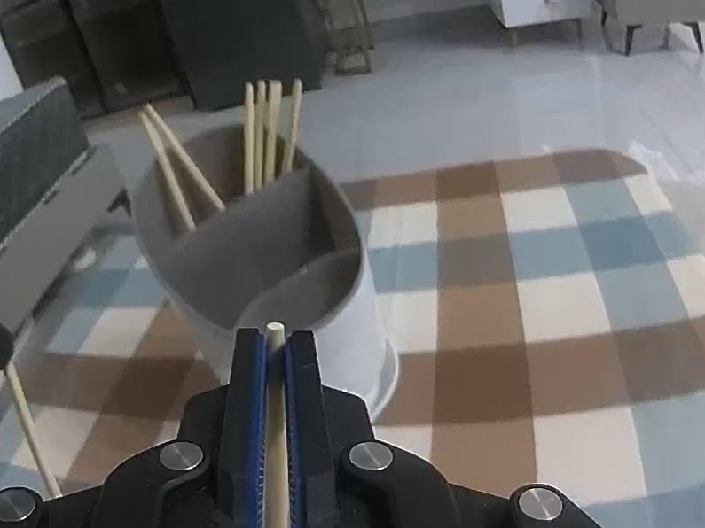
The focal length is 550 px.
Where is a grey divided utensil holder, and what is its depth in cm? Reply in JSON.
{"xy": [284, 255], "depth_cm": 32.7}
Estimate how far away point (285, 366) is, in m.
0.110
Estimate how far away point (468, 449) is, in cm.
28.6
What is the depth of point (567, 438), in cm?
26.5
